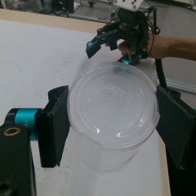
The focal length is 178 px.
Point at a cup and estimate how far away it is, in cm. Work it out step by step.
Position in the image: (113, 98)
Opposite edges: (69, 121), (158, 110)
Size in pixels = √((158 − 69)² + (121 − 110)²) = 90 px
Physical size ≈ 5.0 cm
Depth = focal length × physical size ÷ size in pixels = 178 × 5.0 ÷ 90 = 9.9 cm
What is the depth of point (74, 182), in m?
0.257
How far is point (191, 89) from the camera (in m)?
1.466
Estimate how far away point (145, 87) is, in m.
0.111
